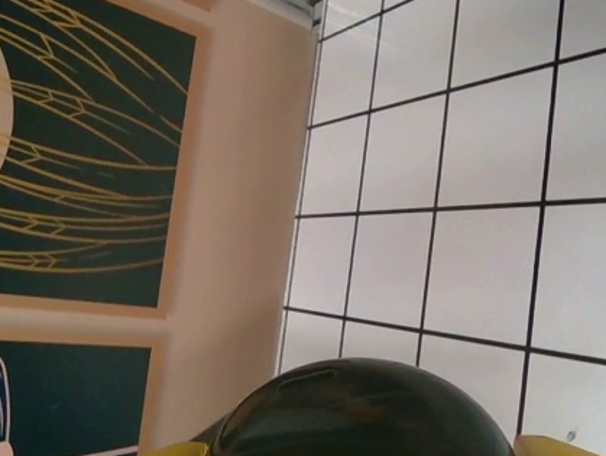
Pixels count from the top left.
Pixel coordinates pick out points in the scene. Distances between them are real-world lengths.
Point x=224, y=112 and point x=470, y=162 sit about 13.3 inches from each other.
Point x=357, y=346 and point x=376, y=187 sit about 5.8 inches from each other.
Point x=602, y=222 and point x=12, y=322 sit about 20.2 inches from each other.
Point x=482, y=167 is at a depth of 17.0 inches.
